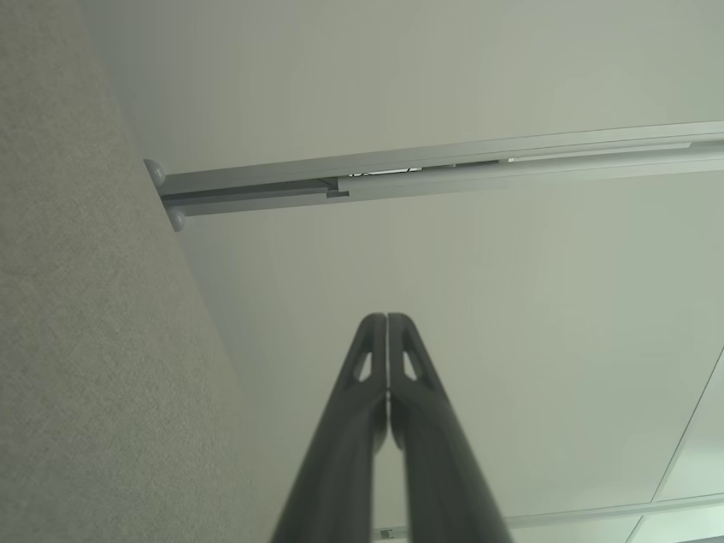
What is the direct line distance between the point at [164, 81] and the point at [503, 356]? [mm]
I get 734 mm.
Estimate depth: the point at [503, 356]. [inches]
It's 32.7 in away.
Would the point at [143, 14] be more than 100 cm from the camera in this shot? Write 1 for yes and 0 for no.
0
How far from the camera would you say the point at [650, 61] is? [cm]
That's 55.6 cm.
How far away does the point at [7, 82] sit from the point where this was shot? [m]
0.213 m or so.
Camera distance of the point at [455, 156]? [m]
0.630 m.
